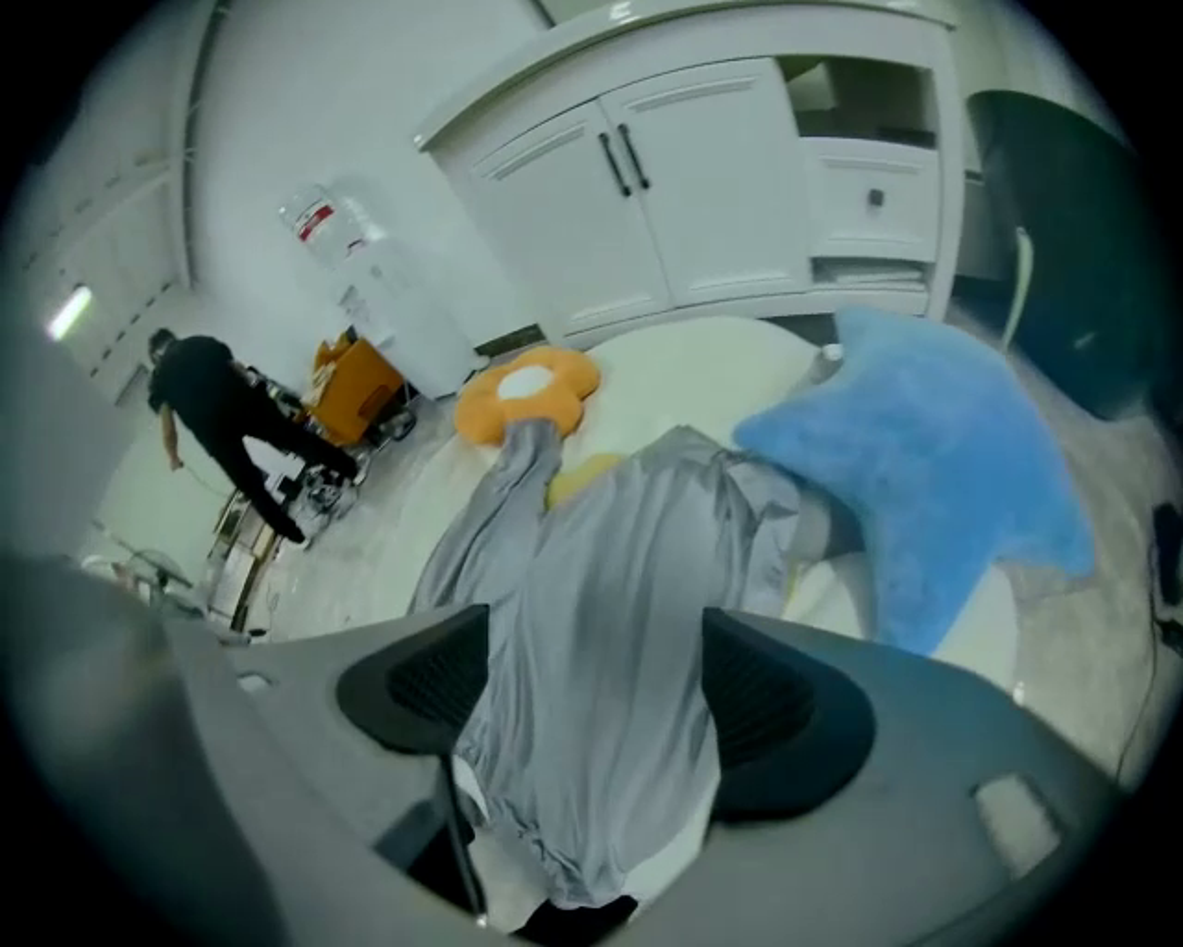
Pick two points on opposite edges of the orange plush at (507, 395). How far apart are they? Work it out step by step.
Actual span ≈ 27.7 cm
Edges: (458, 401), (598, 386)
Span in pixels = √((598 − 458)² + (401 − 386)²) = 141 px
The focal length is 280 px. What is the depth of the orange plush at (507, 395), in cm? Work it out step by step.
Depth = focal length × actual span ÷ span in pixels = 280 × 27.7 ÷ 141 = 55.0 cm
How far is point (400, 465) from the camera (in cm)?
123.8
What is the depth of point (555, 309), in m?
0.632
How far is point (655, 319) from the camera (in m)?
0.589
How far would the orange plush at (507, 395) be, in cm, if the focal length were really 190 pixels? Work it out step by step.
Depth = focal length × actual span ÷ span in pixels = 190 × 27.7 ÷ 141 = 37.3 cm
